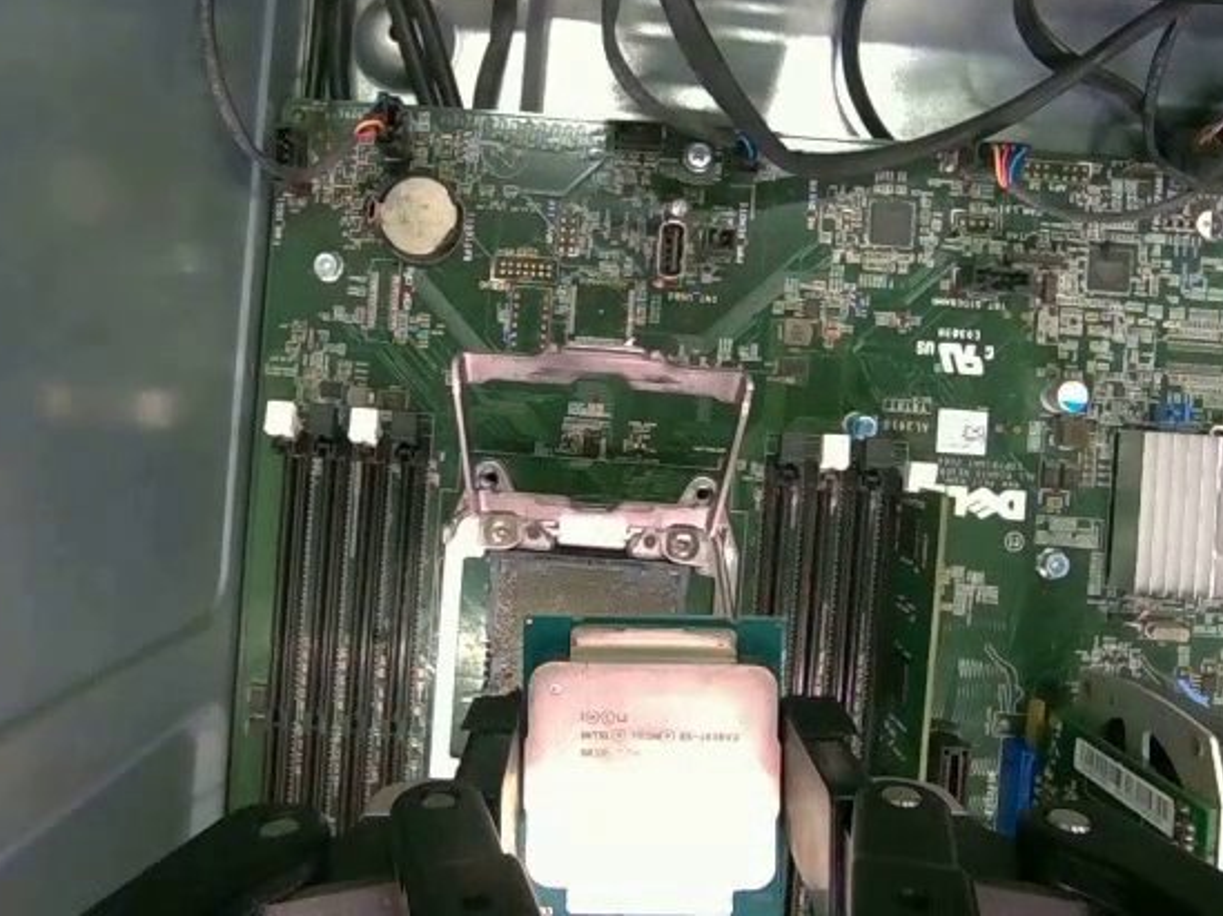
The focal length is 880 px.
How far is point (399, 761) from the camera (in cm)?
23.1
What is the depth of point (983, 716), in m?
0.231
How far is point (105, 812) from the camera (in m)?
0.180
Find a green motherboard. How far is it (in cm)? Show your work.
Position in the image: (905, 319)
Opposite edges: (254, 462), (1128, 468)
Apparent size = sqrt((1128 - 254)^2 + (468 - 462)^2) = 874 px
Real size: about 22.9 cm
Depth = focal length * real size / apparent size = 880 * 22.9 / 874 = 23.1 cm
